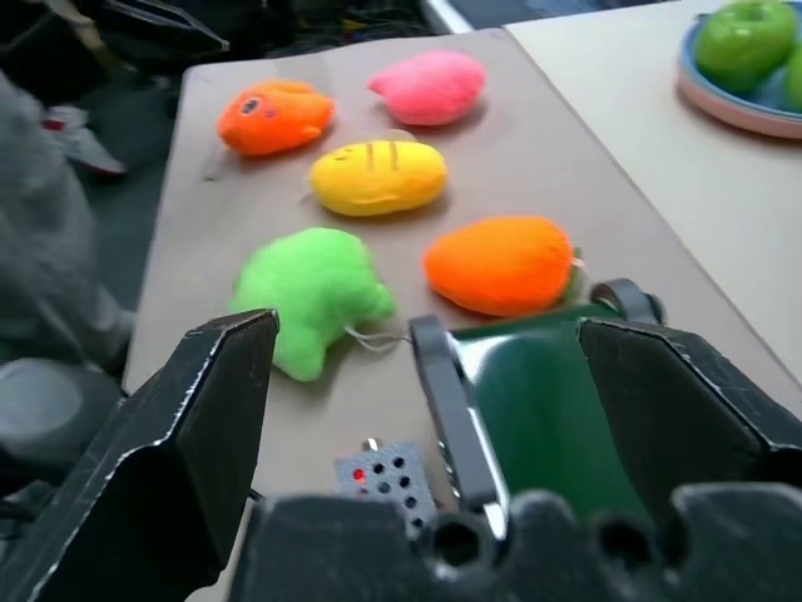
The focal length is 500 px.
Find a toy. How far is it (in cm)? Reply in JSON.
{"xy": [272, 118], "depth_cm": 42.7}
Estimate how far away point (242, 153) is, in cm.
45.3
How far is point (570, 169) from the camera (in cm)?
40.9
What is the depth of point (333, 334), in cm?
28.6
